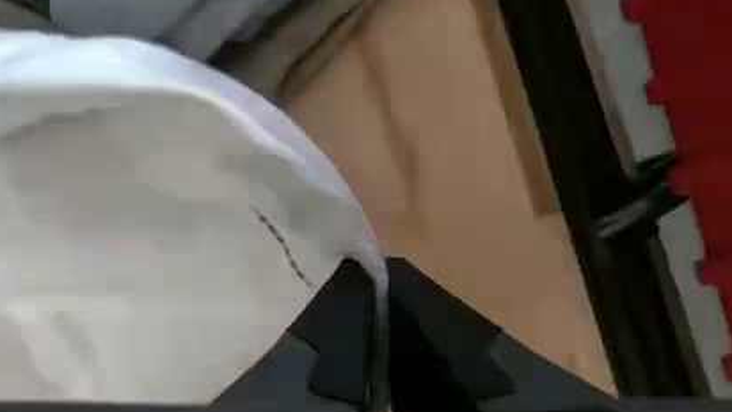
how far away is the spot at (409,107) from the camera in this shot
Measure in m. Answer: 0.245 m from the camera.
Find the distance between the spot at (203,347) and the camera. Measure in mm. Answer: Approximately 158 mm.
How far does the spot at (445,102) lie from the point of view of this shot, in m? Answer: It's roughly 0.249 m from the lens.
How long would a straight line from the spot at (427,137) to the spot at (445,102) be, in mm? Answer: I'd say 18 mm.
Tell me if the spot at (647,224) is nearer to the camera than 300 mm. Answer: yes
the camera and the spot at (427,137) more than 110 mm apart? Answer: yes
